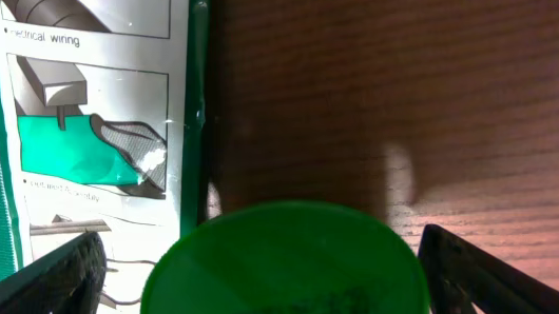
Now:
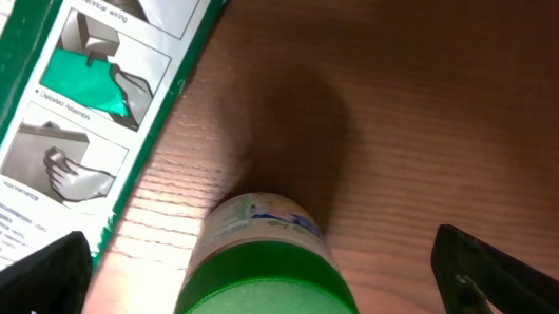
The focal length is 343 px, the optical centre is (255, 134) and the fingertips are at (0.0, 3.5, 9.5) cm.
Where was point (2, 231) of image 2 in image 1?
out of view
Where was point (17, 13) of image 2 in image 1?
out of view
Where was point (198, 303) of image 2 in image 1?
out of view
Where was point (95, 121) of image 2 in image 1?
[106, 201]
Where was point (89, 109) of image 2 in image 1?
[92, 186]
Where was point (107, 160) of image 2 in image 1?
[140, 246]
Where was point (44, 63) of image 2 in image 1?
[16, 142]
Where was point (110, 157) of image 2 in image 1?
[142, 241]
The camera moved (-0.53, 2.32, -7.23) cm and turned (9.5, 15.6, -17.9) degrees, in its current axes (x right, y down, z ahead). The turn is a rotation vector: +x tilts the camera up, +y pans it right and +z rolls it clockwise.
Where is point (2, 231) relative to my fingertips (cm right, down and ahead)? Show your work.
Match in image 1: out of view, so can't triangulate
Depth ~ 16.5 cm
Right of the camera = (x - centre x) * depth / focal length = (2 - 255) * 16.5 / 343 = -12.2 cm
Down from the camera = (y - centre y) * depth / focal length = (231 - 134) * 16.5 / 343 = 4.7 cm
From the fingertips = (right, down, depth) - fingertips = (-12.2, 4.7, 16.5) - (0.0, 3.5, 9.5) = (-12.2, 1.2, 7.0) cm
Would the fingertips close on that exact spot? no
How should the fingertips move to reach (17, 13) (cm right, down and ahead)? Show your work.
Match in image 1: out of view, so can't triangulate
Depth ~ 15.4 cm
Right of the camera = (x - centre x) * depth / focal length = (17 - 255) * 15.4 / 343 = -10.7 cm
Down from the camera = (y - centre y) * depth / focal length = (13 - 134) * 15.4 / 343 = -5.4 cm
From the fingertips = (right, down, depth) - fingertips = (-10.7, -5.4, 15.4) - (0.0, 3.5, 9.5) = (-10.7, -8.9, 5.9) cm
Would the fingertips close on that exact spot? no
